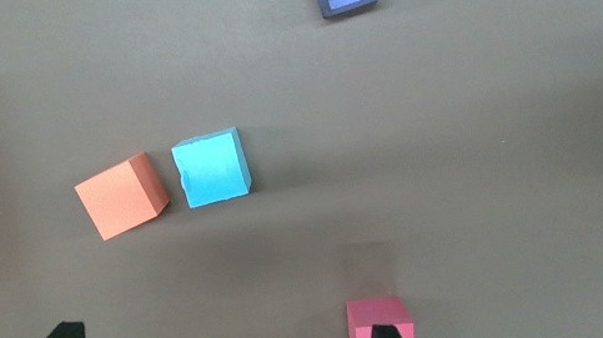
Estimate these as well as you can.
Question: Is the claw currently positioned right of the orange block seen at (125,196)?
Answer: Yes

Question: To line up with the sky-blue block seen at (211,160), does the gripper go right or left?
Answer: Left

